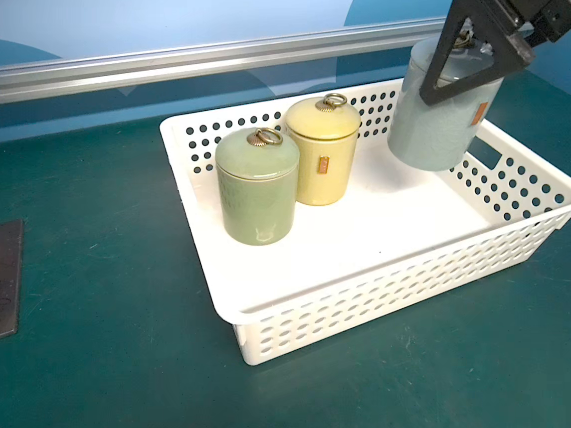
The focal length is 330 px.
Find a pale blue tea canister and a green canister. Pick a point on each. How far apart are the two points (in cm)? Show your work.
Pale blue tea canister: pixel (434, 129), depth ≈ 29.6 cm
Green canister: pixel (258, 187), depth ≈ 29.7 cm
Difference in the image plane ≈ 16.3 cm
Depth difference = 29.7 - 29.6 = 0.1 cm
Straight-line distance = √(difference in the image plane² + depth difference²) = √(16.3² + 0.1²) = 16.3 cm
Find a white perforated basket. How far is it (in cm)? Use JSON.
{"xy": [381, 300], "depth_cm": 27.3}
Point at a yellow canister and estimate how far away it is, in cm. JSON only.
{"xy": [323, 155], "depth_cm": 34.3}
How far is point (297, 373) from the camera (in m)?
0.264
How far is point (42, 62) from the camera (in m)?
0.422
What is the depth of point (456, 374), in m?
0.269
